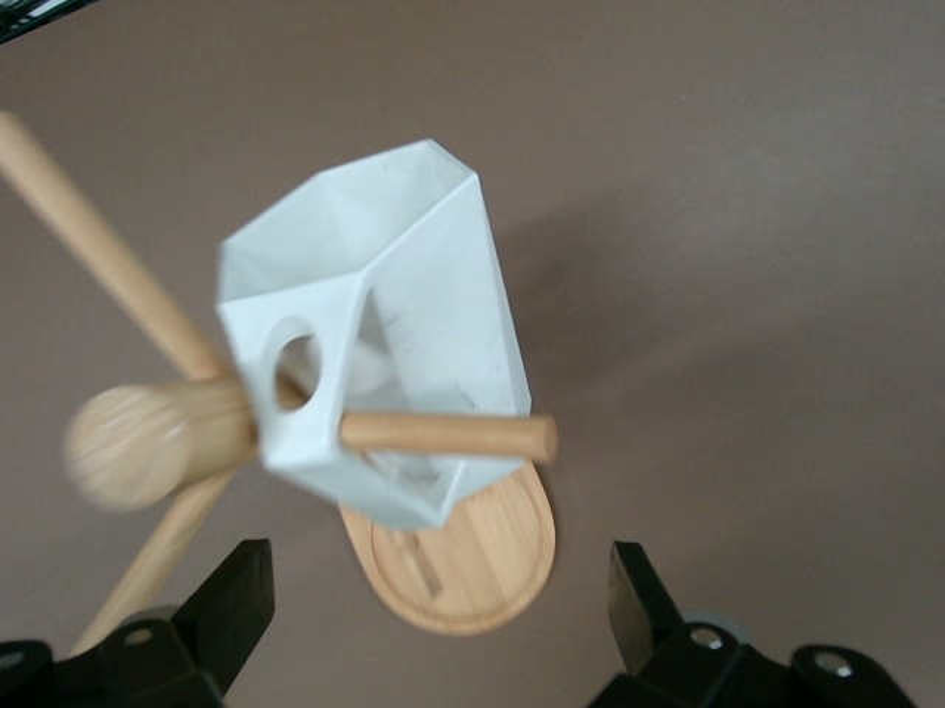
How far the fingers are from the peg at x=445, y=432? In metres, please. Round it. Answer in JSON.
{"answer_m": 0.06}
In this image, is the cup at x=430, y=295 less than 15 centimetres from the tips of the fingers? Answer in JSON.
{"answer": true}
